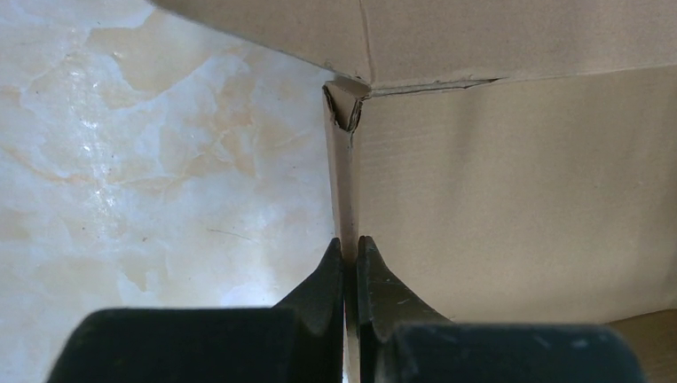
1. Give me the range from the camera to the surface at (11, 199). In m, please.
0.164
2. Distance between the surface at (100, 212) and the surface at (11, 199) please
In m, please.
0.033
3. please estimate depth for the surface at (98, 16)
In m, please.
0.147
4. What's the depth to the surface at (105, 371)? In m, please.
0.032
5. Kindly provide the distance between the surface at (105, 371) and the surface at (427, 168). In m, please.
0.169
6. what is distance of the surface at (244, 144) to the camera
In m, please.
0.173
